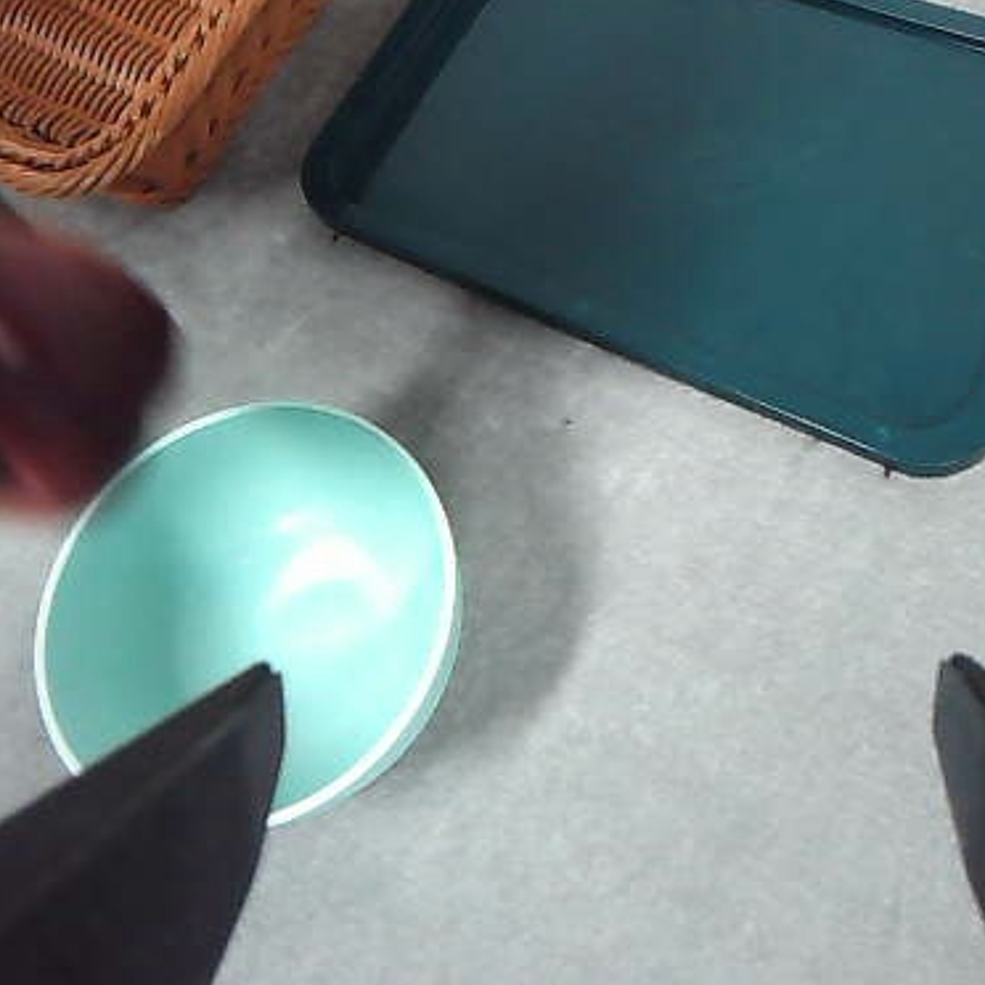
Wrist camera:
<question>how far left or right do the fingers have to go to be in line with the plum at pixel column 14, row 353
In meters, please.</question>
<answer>Looks like 0.108m to the left.</answer>
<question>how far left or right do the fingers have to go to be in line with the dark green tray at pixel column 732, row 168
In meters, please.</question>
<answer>Looks like 0.043m to the right.</answer>
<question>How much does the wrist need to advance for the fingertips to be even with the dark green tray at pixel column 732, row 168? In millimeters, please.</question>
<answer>312mm or so.</answer>
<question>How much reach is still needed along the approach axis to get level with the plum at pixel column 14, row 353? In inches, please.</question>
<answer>That'd be 4.0in.</answer>
